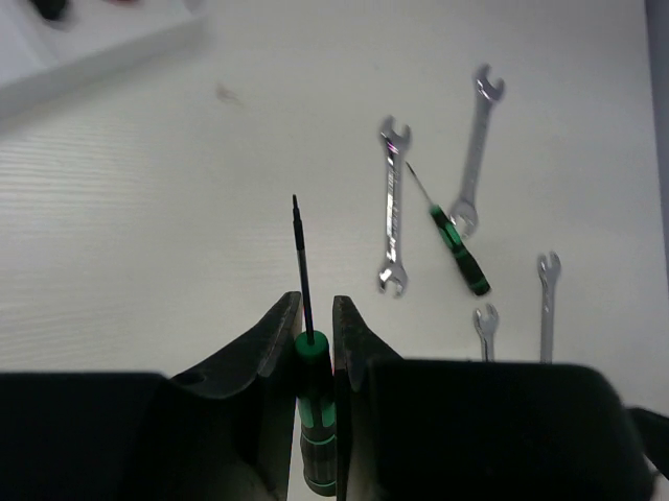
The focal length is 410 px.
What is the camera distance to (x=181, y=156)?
277mm

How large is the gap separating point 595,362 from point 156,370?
48.6 cm

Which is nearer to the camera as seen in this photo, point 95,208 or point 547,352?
point 95,208

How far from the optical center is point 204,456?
5.1 cm

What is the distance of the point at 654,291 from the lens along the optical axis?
554mm

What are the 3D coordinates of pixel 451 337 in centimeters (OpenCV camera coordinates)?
(11.3, 7.5, 38.1)

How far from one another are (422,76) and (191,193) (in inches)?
9.50

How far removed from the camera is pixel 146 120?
268 millimetres

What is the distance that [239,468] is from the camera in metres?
0.064

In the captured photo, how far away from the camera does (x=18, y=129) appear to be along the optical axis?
0.772 feet

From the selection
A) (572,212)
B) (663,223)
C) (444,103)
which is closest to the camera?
(444,103)

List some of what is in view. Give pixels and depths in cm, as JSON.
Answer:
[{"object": "green-black screwdriver", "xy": [316, 408], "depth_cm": 13.4}]

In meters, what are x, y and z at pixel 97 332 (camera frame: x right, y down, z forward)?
(-0.144, 0.047, 0.250)

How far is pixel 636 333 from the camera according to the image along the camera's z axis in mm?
527

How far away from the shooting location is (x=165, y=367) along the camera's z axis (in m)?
0.267

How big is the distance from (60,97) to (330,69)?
0.196 metres

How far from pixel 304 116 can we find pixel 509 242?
9.83 inches

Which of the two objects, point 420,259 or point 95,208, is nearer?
point 95,208
